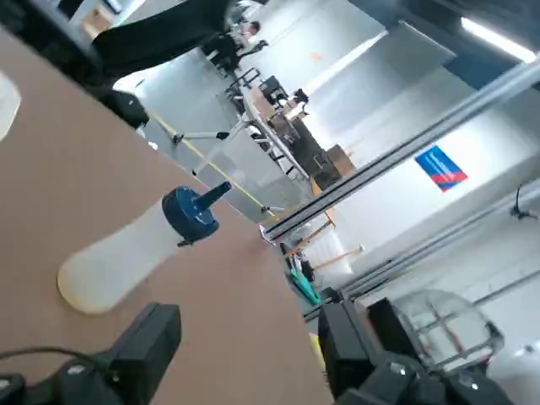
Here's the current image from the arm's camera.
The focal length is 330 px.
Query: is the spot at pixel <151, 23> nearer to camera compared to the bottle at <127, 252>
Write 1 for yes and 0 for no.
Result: 0
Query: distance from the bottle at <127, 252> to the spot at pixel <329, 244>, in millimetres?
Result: 3609 mm
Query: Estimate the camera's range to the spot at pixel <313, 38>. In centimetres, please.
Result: 597.2 cm
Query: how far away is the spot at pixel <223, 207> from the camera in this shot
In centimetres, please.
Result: 81.2 cm
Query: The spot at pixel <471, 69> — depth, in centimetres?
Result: 444.8 cm
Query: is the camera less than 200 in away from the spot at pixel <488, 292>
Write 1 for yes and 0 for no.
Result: 1
